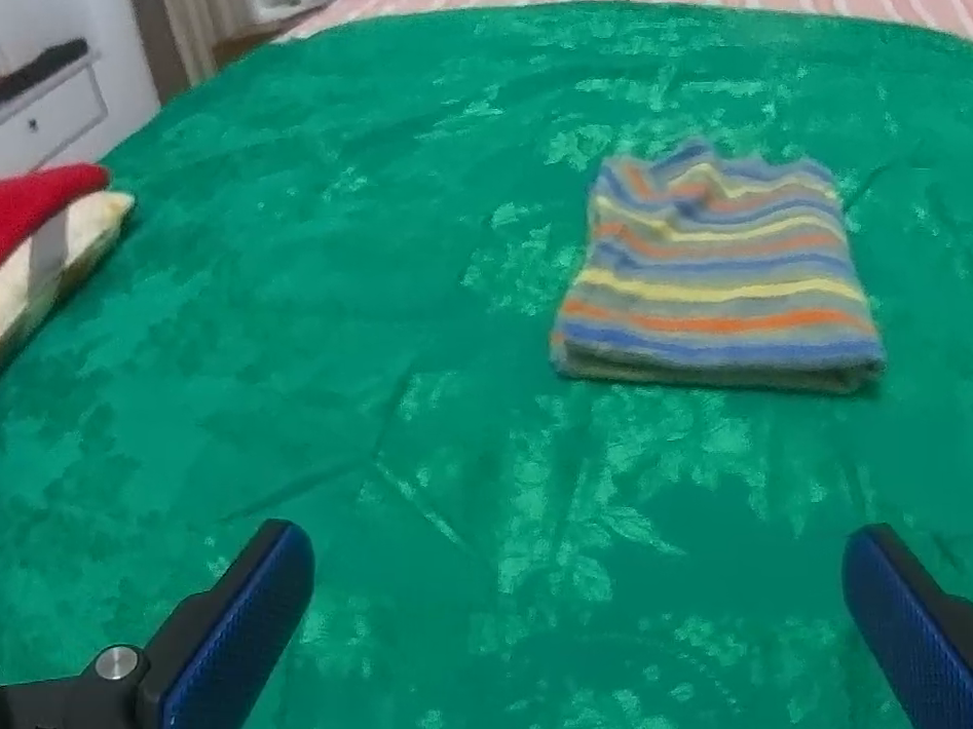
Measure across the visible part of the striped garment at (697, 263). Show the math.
True span ≈ 17.0 cm
Edge pixels: (586, 257), (857, 273)
Apparent span = √((857 − 586)² + (273 − 257)²) = 271 px
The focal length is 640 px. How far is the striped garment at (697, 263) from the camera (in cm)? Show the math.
Depth = focal length × true span / apparent span = 640 × 17.0 / 271 = 40.1 cm
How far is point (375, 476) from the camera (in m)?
0.306
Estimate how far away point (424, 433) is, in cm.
32.5
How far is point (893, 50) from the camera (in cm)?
79.8
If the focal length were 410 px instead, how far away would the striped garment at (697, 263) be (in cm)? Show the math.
Depth = focal length × true span / apparent span = 410 × 17.0 / 271 = 25.7 cm
